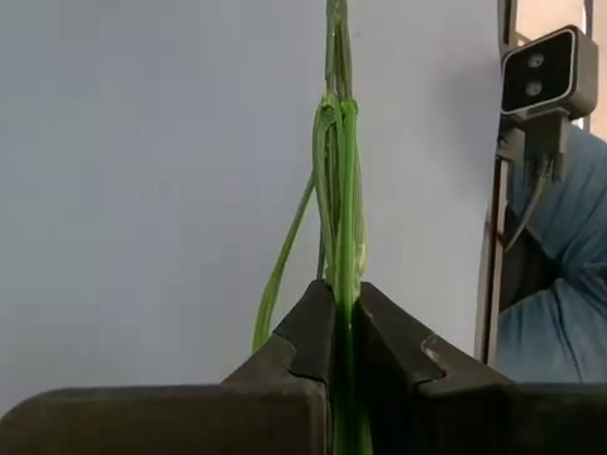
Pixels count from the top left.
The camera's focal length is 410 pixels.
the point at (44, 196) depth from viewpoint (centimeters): 16
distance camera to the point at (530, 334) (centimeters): 62
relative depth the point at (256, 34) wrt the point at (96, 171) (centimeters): 4
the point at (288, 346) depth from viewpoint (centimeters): 7
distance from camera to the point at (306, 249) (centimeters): 21
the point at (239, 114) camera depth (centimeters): 19
